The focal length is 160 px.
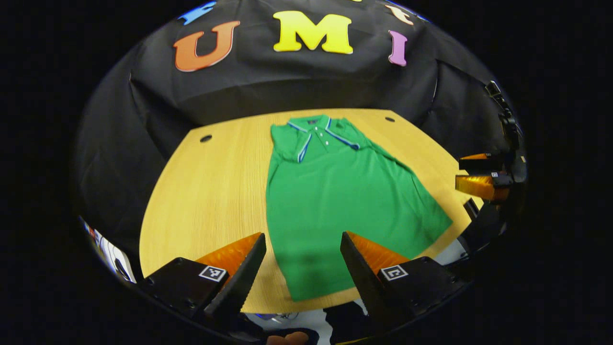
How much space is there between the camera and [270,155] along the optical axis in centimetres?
36.3

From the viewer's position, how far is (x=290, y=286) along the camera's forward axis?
0.154m

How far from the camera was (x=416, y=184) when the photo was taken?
0.289 meters

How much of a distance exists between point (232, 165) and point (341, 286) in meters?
0.353

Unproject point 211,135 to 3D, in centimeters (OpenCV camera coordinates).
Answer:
(-33.7, -16.2, 46.0)

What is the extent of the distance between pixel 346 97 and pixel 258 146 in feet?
1.656

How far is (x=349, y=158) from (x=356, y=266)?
29.6 centimetres

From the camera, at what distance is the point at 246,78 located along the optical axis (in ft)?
1.492

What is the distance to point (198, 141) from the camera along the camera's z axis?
17.31 inches

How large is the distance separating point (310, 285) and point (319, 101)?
2.307 feet

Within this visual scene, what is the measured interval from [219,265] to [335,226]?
187 millimetres

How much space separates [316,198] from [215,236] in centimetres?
19.5

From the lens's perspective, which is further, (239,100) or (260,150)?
(239,100)

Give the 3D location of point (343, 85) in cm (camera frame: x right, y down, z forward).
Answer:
(16.8, -45.7, 56.0)

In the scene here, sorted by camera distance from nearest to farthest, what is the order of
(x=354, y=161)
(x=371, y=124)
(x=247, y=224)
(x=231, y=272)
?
(x=231, y=272), (x=247, y=224), (x=354, y=161), (x=371, y=124)

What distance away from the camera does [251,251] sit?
10.1 centimetres

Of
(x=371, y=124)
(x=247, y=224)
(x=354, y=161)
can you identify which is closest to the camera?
(x=247, y=224)

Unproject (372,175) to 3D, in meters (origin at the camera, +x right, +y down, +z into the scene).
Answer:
(0.145, -0.001, 0.311)

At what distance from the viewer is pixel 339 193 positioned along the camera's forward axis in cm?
27.6

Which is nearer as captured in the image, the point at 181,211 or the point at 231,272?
the point at 231,272

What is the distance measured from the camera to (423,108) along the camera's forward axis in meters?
0.543

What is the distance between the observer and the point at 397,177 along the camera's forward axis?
0.309m

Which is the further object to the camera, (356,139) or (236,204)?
(356,139)
